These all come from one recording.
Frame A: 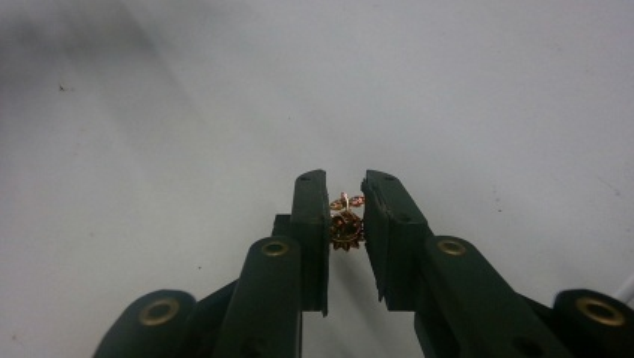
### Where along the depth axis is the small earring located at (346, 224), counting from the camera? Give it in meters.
0.095

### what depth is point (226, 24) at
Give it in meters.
0.201

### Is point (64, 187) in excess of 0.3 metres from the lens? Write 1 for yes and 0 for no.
0

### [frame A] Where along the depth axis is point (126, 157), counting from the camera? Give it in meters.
0.155

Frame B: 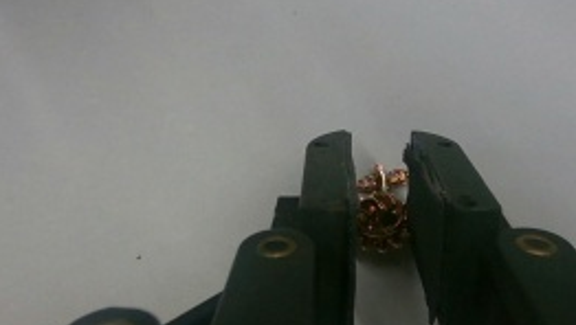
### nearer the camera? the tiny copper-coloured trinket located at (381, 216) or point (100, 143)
tiny copper-coloured trinket located at (381, 216)

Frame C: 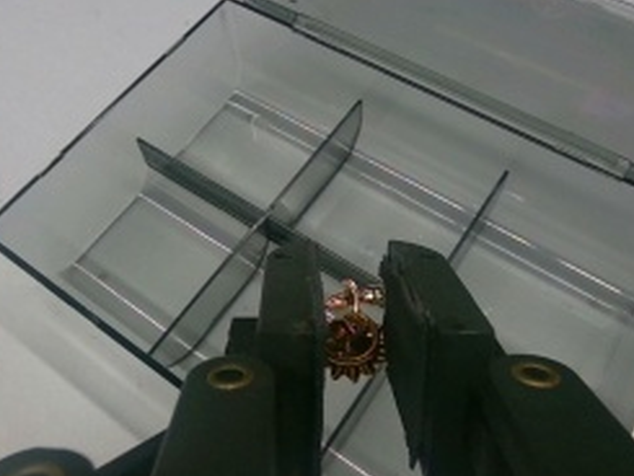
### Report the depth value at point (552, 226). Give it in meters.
0.205

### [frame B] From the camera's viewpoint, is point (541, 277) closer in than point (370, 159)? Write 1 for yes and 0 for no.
1

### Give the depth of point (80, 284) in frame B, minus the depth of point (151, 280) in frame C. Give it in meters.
-0.092

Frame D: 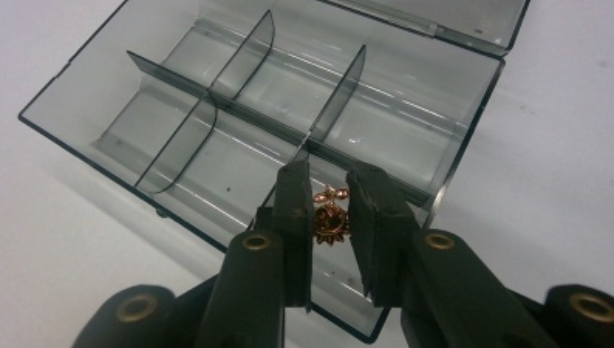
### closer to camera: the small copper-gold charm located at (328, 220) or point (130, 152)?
small copper-gold charm located at (328, 220)

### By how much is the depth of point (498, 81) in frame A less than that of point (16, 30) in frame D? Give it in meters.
0.075

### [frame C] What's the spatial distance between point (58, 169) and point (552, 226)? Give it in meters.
0.171

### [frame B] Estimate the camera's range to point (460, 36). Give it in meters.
0.128

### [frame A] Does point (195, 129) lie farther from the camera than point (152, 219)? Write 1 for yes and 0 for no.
1

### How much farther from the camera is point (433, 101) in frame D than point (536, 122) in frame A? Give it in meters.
0.030

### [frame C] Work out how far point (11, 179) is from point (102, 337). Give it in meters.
0.087

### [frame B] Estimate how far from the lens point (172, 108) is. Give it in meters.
0.130

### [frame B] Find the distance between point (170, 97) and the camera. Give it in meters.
0.132

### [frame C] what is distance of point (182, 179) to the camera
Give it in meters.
0.209

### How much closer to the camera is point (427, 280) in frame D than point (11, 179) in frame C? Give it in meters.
0.170

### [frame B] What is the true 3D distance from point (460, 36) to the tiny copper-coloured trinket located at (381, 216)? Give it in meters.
0.065

